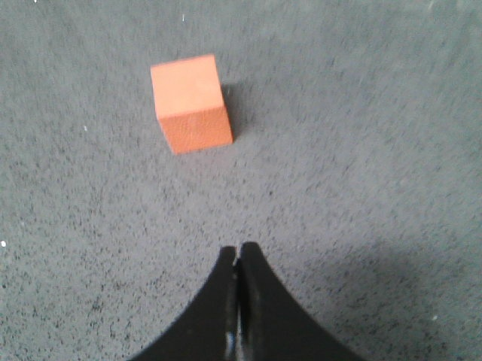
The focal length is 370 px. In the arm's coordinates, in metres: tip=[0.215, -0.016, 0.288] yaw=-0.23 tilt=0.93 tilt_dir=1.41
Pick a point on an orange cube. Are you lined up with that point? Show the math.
Orange cube: at (191, 114)
Where the gripper would land if lowered straight down: (272, 350)
Offset right in the picture: about -0.054 m
Offset up in the picture: about 0.174 m
Picture right, in the arm's axes = (cos(yaw), sin(yaw)) = (cos(-0.23), sin(-0.23)) = (0.974, -0.228)
Picture up, in the arm's axes = (-sin(yaw), cos(yaw)) = (0.228, 0.974)
Move = offset right * picture right + offset up * picture up = -0.054 * (0.974, -0.228) + 0.174 * (0.228, 0.974) = (-0.013, 0.182) m
Target = tip + move = (0.215, -0.016) + (-0.013, 0.182) = (0.202, 0.166) m
Distance to move = sqrt((-0.013)^2 + 0.182^2) = 0.182 m
Lined up (within 0.02 m)? 0.182 >= 0.02, so no
